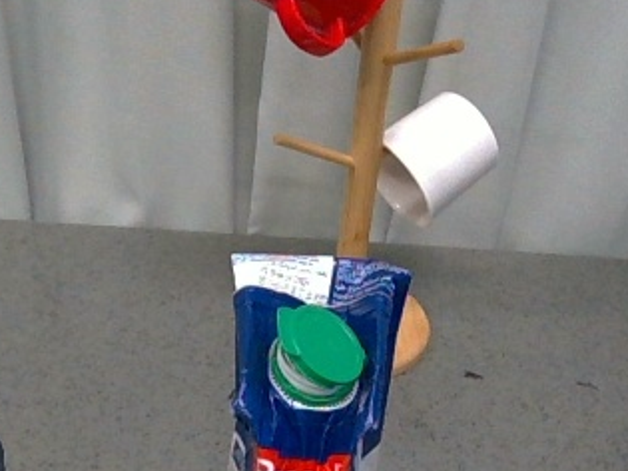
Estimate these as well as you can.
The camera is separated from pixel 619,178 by 70.9 centimetres.
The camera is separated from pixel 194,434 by 48.8 centimetres.
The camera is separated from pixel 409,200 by 57.7 centimetres.
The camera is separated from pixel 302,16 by 43.0 centimetres.
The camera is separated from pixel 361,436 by 25.4 centimetres.
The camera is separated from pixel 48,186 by 70.5 centimetres.
